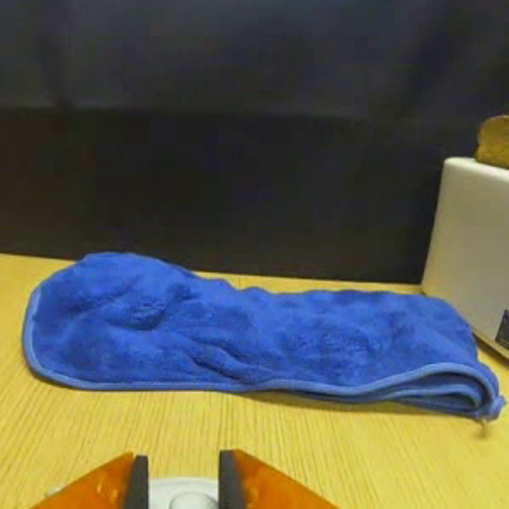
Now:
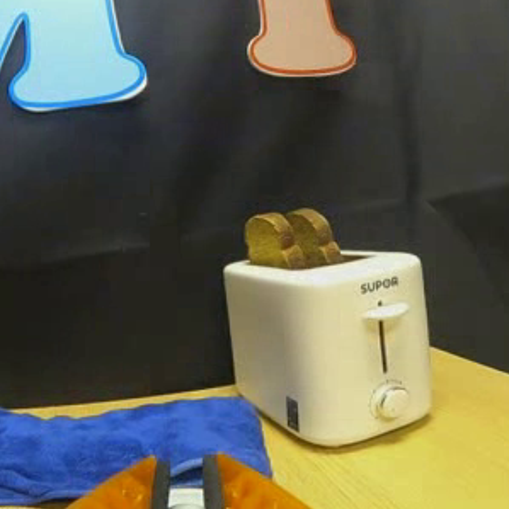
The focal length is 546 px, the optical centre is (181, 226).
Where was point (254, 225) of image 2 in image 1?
[496, 125]
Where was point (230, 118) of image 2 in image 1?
[468, 15]
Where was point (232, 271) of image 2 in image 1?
[458, 166]
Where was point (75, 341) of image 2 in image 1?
[271, 211]
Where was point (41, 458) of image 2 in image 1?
[254, 336]
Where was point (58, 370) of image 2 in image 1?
[243, 239]
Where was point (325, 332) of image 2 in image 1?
out of view
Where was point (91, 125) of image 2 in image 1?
out of view
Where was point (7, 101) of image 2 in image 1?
out of view
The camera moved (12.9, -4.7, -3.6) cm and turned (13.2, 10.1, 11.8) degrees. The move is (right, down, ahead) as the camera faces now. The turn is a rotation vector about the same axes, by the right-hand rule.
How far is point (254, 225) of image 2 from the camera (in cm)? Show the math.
Same point in image 1: (496, 125)
Lens distortion: too large to triangulate
Estimated depth ~ 56.7 cm
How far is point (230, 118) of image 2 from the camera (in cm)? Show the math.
Same point in image 1: (468, 15)
Lens distortion: too large to triangulate
Estimated depth ~ 67.5 cm
